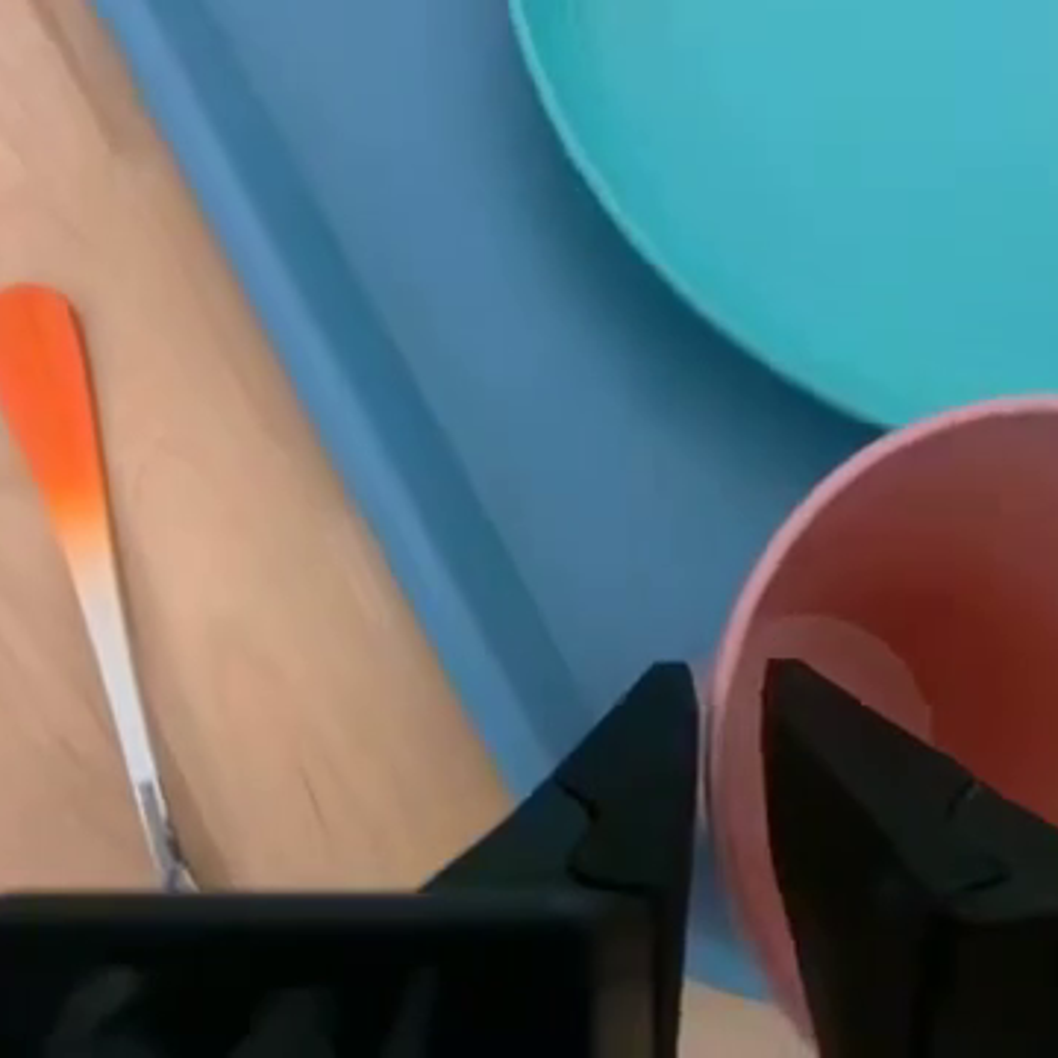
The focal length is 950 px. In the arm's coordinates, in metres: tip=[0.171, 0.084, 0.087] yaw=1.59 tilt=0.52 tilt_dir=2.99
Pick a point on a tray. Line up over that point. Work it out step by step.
Tray: pixel (577, 454)
Where the gripper would land: (639, 688)
Gap right in the image ≈ -0.014 m
Gap up in the image ≈ 0.050 m
Image right, in the arm's axes = (cos(yaw), sin(yaw)) = (cos(1.59), sin(1.59)) = (-0.019, 1.000)
Image up, in the arm's axes = (-sin(yaw), cos(yaw)) = (-1.000, -0.019)
Move = gap right * image right + gap up * image up = -0.014 * (-0.019, 1.000) + 0.050 * (-1.000, -0.019) = (-0.050, -0.015) m
Target = tip + move = (0.171, 0.084) + (-0.050, -0.015) = (0.121, 0.069) m
Distance to move = sqrt((-0.050)^2 + (-0.015)^2) = 0.052 m
Lined up to begin with (within 0.02 m)? 0.052 >= 0.02, so no
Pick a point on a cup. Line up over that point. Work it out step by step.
Cup: pixel (1047, 574)
Where the gripper would land: (639, 688)
Gap right in the image ≈ 0.049 m
Gap up in the image ≈ 0.017 m
Image right, in the arm's axes = (cos(yaw), sin(yaw)) = (cos(1.59), sin(1.59)) = (-0.019, 1.000)
Image up, in the arm's axes = (-sin(yaw), cos(yaw)) = (-1.000, -0.019)
Move = gap right * image right + gap up * image up = 0.049 * (-0.019, 1.000) + 0.017 * (-1.000, -0.019) = (-0.018, 0.049) m
Target = tip + move = (0.171, 0.084) + (-0.018, 0.049) = (0.153, 0.133) m
Distance to move = sqrt((-0.018)^2 + 0.049^2) = 0.052 m
Lined up to begin with (within 0.02 m)? 0.052 >= 0.02, so no
